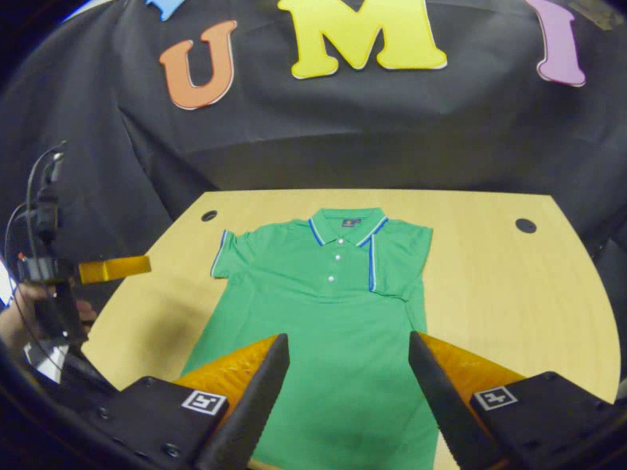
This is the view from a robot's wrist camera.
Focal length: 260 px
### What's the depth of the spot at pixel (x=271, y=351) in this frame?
12.3cm

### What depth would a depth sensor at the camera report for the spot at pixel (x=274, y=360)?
11.9cm

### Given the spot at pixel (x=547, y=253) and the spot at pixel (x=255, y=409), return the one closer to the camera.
the spot at pixel (x=255, y=409)

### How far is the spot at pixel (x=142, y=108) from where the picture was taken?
63.6cm

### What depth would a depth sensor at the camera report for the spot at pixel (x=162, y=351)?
37.1cm

